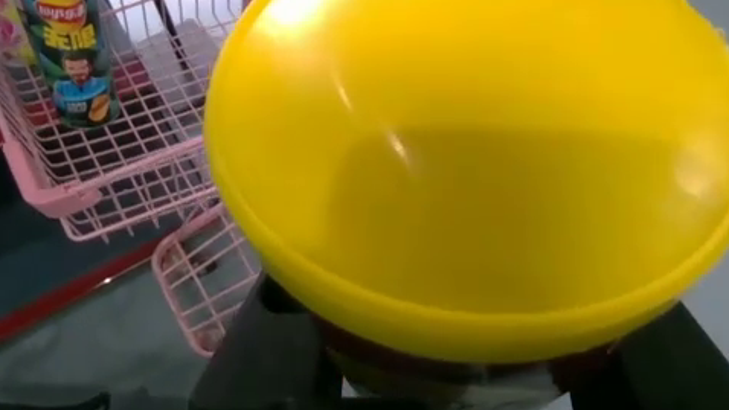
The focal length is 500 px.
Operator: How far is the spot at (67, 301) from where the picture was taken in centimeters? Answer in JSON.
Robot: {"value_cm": 104.7}
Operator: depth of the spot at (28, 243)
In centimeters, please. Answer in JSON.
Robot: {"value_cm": 101.9}
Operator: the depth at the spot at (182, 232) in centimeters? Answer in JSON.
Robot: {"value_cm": 105.5}
